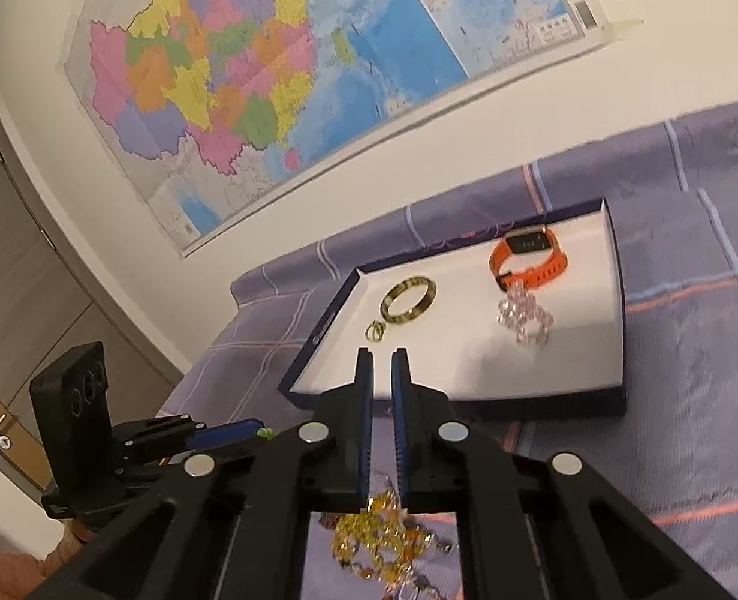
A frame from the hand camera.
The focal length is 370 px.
Along the camera's optical axis, how much farther is the surface at x=205, y=367 than the surface at x=318, y=459 in m? Roughly is fine. Digits only. 0.49
Depth of the surface at x=512, y=107 from the viewer in m? Roughly is fine. Digits only. 0.33
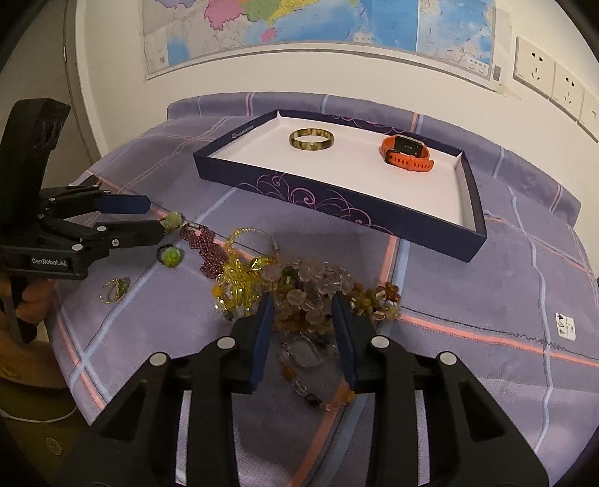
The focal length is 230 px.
Depth of the surface at x=236, y=275 from the viewer in m? Roughly is fine. Digits only. 0.14
